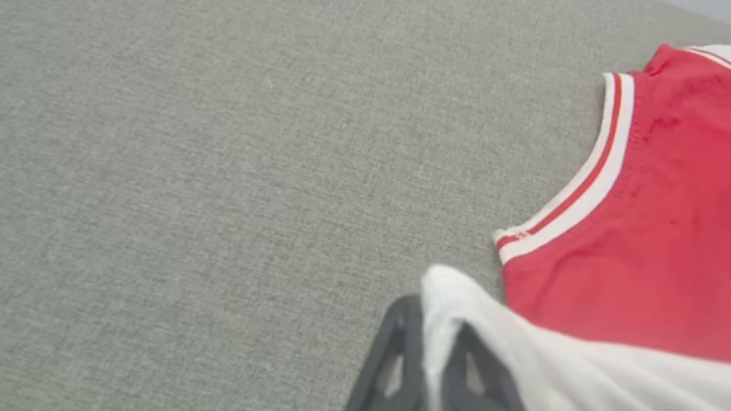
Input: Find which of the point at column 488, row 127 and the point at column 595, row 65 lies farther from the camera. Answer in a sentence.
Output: Of the point at column 488, row 127 and the point at column 595, row 65, the one farther from the camera is the point at column 595, row 65.
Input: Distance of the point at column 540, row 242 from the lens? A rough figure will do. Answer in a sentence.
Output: In this image, the depth of the point at column 540, row 242 is roughly 24 centimetres.
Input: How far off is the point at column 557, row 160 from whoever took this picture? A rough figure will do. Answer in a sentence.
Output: The point at column 557, row 160 sits 28 centimetres from the camera.
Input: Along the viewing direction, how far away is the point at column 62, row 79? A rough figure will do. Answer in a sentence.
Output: The depth of the point at column 62, row 79 is 29 centimetres.
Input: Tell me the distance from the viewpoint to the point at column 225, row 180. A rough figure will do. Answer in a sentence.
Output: The camera sees the point at column 225, row 180 at a depth of 25 centimetres.
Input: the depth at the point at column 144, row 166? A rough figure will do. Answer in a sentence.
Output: The distance between the lens and the point at column 144, row 166 is 26 centimetres.
